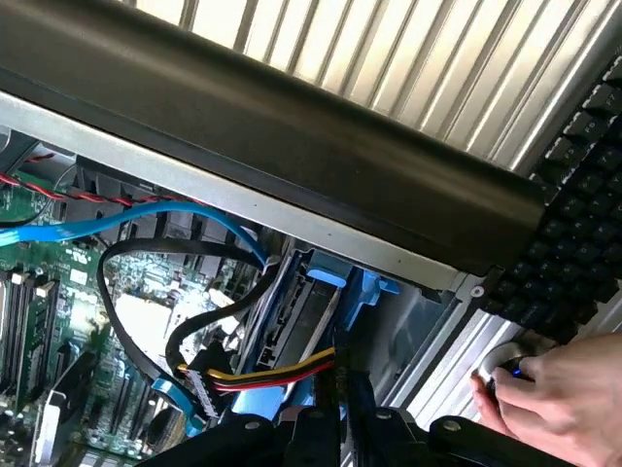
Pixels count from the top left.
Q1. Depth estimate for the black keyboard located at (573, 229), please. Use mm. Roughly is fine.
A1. The depth is 280 mm.

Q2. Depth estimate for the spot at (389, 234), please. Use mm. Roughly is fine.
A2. Maybe 137 mm.

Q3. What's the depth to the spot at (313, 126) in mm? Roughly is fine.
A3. That's 123 mm.

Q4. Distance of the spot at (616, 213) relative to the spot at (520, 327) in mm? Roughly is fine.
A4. roughly 133 mm

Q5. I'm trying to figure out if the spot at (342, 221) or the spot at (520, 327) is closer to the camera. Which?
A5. The spot at (342, 221), by the look of it.

